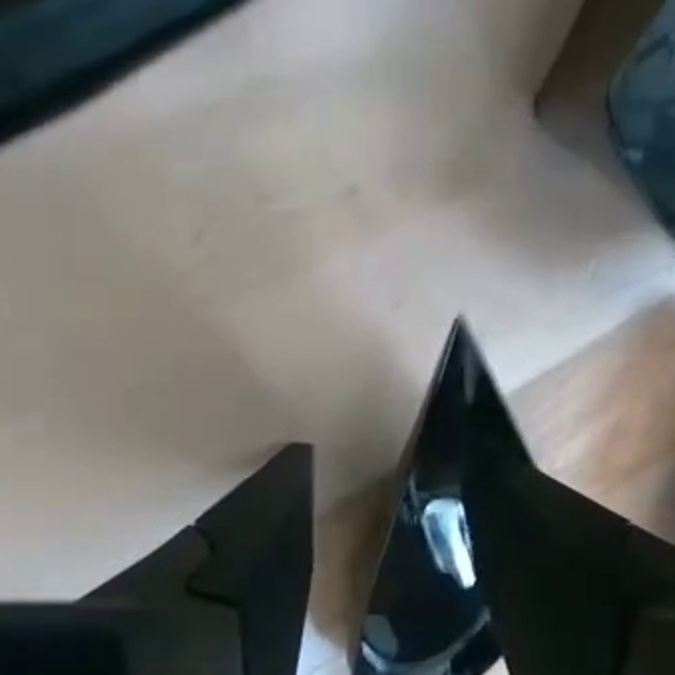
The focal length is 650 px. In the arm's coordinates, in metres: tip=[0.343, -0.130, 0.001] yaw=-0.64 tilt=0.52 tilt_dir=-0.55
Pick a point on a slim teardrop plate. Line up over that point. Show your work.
Slim teardrop plate: pixel (429, 542)
Going straight down, the gripper lands at: (394, 477)
Gap right in the image ≈ 0.005 m
Gap up in the image ≈ -0.012 m
Image right, in the arm's axes = (cos(yaw), sin(yaw)) = (cos(-0.64), sin(-0.64)) = (0.802, -0.597)
Image up, in the arm's axes = (-sin(yaw), cos(yaw)) = (0.597, 0.802)
Move = gap right × image right + gap up × image up = 0.005 × (0.802, -0.597) + (-0.012) × (0.597, 0.802) = (-0.003, -0.013) m
Target = tip + move = (0.343, -0.130) + (-0.003, -0.013) = (0.340, -0.143) m
Length of the move = √((-0.003)² + (-0.013)²) = 0.013 m
Lined up before the move (within 0.02 m)? 0.013 < 0.02, so yes
